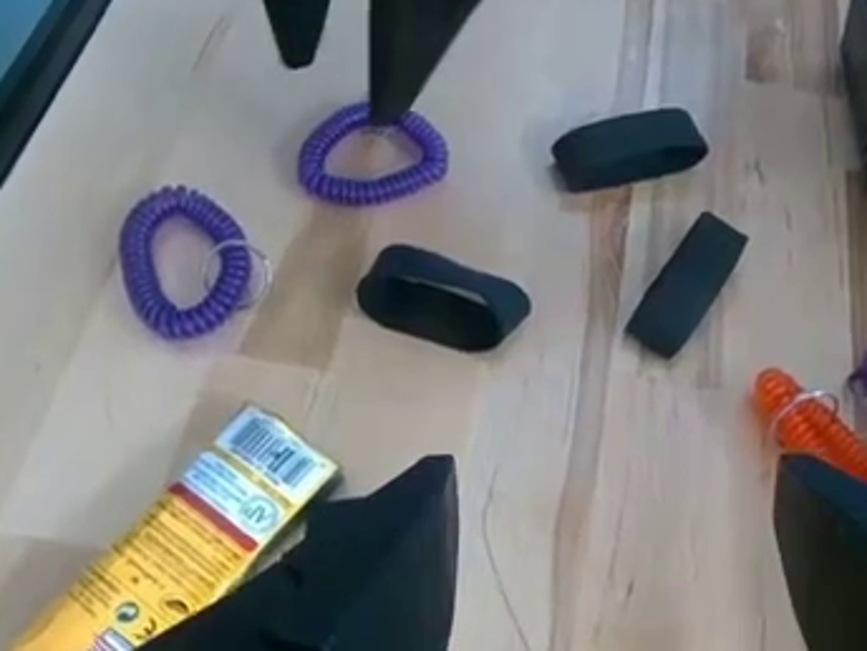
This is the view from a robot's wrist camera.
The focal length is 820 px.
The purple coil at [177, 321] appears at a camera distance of 27 cm.
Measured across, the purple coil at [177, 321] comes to 4 cm.
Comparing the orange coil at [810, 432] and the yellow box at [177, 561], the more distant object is the orange coil.
